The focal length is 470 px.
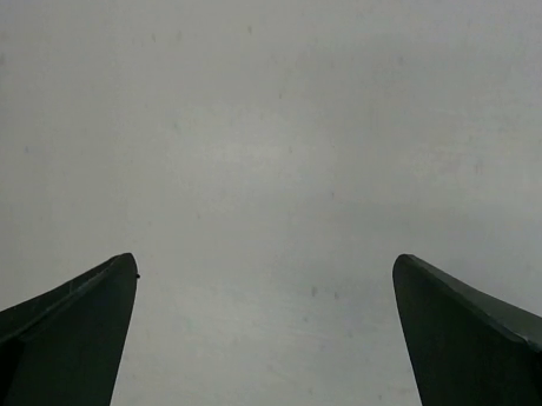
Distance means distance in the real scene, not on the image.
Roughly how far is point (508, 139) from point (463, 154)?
25mm

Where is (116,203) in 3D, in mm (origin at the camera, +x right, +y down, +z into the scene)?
(-123, 0, 367)

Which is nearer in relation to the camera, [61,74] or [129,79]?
[129,79]

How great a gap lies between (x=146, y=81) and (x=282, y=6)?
11.8 cm

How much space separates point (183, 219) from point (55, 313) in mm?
249

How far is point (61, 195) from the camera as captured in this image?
1.278ft

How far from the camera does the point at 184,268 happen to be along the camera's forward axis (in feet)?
1.123

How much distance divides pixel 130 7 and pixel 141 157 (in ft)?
0.385

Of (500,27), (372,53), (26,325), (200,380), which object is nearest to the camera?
(26,325)

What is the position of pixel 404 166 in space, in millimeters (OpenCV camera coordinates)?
(81, -22, 280)

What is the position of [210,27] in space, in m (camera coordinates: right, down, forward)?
(-0.043, -0.125, 0.332)

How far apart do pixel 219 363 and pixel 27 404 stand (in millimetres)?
261

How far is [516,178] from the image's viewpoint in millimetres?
257

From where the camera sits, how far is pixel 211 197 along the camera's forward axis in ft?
1.092

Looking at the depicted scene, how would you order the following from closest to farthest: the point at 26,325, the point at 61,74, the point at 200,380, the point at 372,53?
the point at 26,325, the point at 372,53, the point at 200,380, the point at 61,74

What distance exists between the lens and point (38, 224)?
40.1 cm

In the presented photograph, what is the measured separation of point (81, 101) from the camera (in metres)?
0.380

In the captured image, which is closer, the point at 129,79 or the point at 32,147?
the point at 129,79

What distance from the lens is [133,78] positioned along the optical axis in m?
0.359

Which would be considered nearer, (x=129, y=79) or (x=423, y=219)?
(x=423, y=219)

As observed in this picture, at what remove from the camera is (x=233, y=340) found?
326 millimetres

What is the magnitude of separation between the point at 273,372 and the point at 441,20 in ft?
0.812

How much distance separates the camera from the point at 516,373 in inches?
3.04
